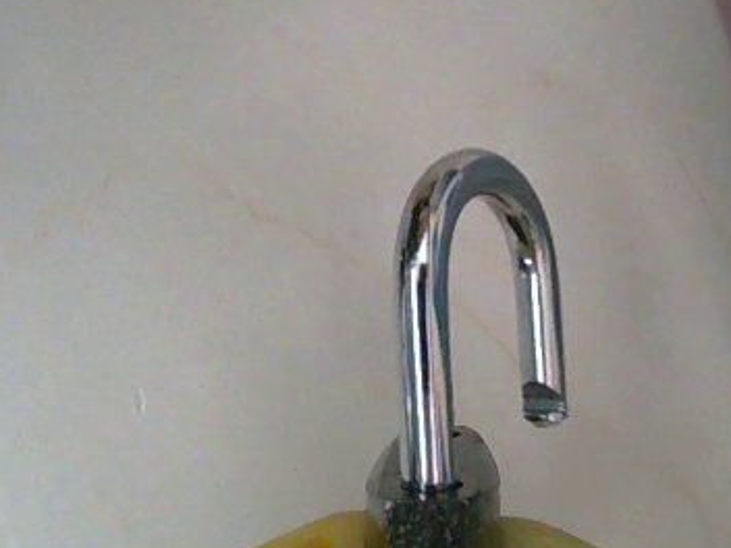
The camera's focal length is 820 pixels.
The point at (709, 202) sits 14.5 centimeters from the camera.
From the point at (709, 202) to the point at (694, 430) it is 4.2 centimeters.
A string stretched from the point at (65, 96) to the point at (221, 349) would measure 5.1 centimeters.
